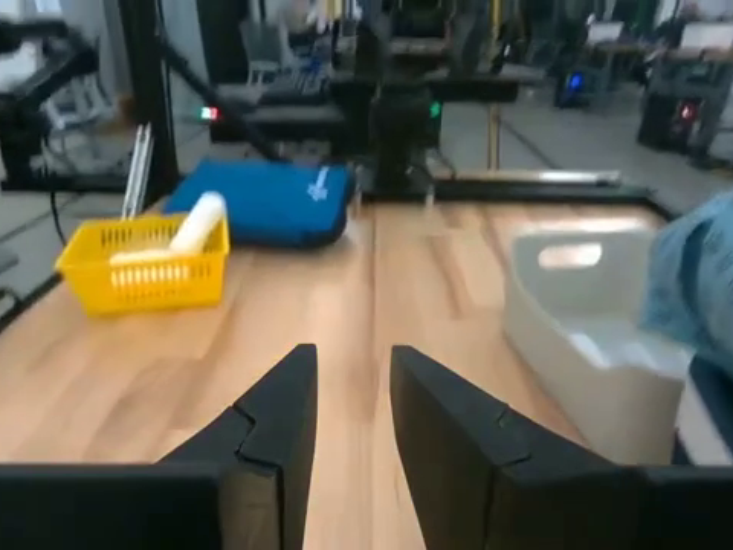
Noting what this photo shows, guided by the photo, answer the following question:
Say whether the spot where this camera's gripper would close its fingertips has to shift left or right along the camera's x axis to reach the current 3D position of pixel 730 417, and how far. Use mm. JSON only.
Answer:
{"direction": "right", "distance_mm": 125}

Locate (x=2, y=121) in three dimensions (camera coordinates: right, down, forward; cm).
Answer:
(-56.0, -23.7, 70.3)

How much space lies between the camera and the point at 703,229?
0.186m

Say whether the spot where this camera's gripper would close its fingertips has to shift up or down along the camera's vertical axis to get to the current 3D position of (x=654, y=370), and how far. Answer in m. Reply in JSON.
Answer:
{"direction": "down", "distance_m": 0.033}

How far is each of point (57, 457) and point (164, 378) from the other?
9.2cm

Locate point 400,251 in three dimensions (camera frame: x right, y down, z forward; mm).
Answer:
(39, -28, 596)

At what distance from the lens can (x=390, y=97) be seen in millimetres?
692

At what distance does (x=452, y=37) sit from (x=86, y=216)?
57.1cm

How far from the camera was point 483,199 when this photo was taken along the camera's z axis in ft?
2.507

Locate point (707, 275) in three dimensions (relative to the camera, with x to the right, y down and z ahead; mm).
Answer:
(115, 0, 180)

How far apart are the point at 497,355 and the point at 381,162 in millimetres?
412

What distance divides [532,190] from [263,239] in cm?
43.1

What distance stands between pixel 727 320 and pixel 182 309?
0.410 meters

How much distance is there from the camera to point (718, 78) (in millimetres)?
4179

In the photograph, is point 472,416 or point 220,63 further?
point 220,63

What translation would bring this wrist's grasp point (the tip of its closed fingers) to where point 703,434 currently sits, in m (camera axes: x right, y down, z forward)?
(0.121, 0.038, 0.080)

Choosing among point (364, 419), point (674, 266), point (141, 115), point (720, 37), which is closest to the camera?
point (674, 266)

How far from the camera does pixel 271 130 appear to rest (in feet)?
3.453

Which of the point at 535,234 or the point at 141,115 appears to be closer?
the point at 535,234

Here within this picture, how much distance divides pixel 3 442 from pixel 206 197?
0.938 feet

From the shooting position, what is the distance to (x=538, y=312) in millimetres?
371

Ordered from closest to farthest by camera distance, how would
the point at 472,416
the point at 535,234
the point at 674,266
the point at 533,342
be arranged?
the point at 472,416 < the point at 674,266 < the point at 533,342 < the point at 535,234

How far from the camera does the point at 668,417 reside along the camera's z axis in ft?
0.971

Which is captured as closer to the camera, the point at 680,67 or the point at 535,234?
the point at 535,234

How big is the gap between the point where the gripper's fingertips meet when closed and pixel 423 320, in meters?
0.357

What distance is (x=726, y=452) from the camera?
0.177m

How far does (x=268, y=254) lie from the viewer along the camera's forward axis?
0.575m
